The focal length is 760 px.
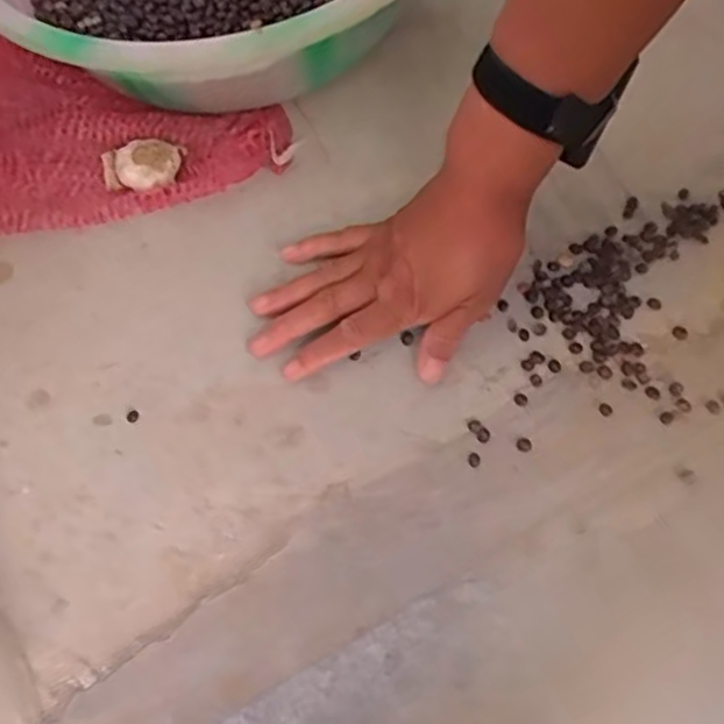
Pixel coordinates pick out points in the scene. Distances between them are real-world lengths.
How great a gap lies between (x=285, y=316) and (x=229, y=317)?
4.1 cm

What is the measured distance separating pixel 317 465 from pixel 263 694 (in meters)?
0.12

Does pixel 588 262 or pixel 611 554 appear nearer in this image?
pixel 611 554

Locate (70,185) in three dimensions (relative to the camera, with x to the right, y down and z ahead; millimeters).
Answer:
(-196, -119, 503)

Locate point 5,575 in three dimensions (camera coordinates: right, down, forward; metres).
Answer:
(-0.194, 0.115, 0.427)

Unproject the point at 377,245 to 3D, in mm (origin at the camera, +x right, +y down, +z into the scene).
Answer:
(10, -73, 466)

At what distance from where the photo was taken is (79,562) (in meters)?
0.43

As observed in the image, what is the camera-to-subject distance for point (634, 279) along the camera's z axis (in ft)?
1.52

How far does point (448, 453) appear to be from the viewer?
0.44 m

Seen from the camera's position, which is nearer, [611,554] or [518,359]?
[611,554]

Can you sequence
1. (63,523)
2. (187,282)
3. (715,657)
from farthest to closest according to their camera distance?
1. (187,282)
2. (63,523)
3. (715,657)

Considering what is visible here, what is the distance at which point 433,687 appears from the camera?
39.1cm

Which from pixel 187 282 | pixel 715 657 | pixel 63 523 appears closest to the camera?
pixel 715 657

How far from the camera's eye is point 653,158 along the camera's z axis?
49.6 cm

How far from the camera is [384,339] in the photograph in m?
0.46

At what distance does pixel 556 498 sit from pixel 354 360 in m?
0.14

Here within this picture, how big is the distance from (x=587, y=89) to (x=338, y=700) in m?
0.33

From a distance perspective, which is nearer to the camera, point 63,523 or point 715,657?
point 715,657

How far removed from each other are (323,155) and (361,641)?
1.003ft

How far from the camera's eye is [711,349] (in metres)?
0.44

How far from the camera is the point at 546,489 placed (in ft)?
1.40

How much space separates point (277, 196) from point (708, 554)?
335 millimetres

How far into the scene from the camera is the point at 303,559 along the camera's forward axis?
42.3 centimetres
